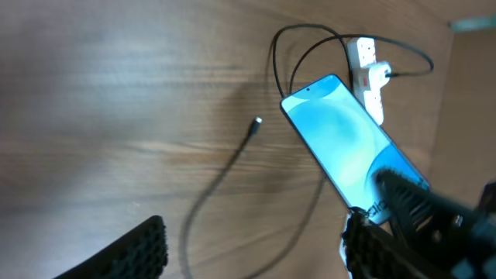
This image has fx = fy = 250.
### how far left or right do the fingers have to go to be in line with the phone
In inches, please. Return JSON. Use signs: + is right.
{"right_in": 4.2}

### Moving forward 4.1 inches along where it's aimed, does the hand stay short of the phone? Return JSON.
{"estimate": true}

